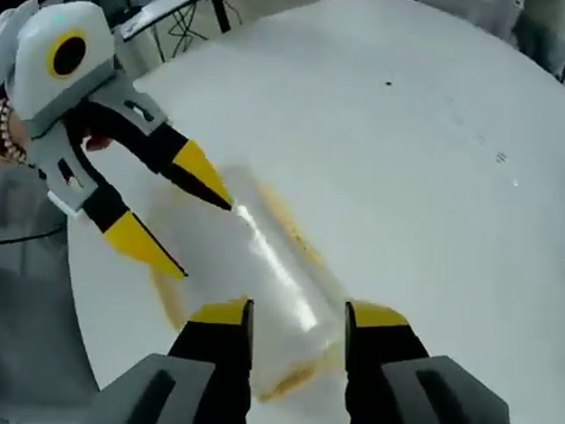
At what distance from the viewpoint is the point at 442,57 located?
37.9cm

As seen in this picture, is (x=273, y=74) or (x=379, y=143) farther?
(x=273, y=74)

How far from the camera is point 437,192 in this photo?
0.25 meters

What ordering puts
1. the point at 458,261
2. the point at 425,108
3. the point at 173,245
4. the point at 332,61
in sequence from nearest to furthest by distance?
the point at 458,261, the point at 173,245, the point at 425,108, the point at 332,61

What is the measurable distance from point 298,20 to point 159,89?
413 mm

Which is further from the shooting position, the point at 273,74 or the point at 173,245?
the point at 273,74

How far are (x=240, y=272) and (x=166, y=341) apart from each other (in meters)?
0.11

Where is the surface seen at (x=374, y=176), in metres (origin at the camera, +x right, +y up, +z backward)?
(0.105, 0.040, -0.271)

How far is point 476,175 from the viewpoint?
0.25 metres

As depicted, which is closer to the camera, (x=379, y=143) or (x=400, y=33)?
(x=379, y=143)

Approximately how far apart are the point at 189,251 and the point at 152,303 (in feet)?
0.25

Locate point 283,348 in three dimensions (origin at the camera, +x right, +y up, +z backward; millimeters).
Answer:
(-1, -124, -204)

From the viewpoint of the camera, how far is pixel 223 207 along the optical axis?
15.9 cm

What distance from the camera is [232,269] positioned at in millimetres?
248

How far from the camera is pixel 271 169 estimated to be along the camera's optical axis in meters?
0.30

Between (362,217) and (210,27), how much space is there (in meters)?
2.93

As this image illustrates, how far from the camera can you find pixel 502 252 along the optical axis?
0.20 m

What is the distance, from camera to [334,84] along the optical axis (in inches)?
14.29

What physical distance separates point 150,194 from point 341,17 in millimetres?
651

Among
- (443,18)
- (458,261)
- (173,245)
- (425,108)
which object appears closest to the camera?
(458,261)

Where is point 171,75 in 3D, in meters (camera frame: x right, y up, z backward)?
(-0.268, 0.316, -0.489)

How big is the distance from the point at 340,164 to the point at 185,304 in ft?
0.76

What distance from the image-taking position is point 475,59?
1.211ft
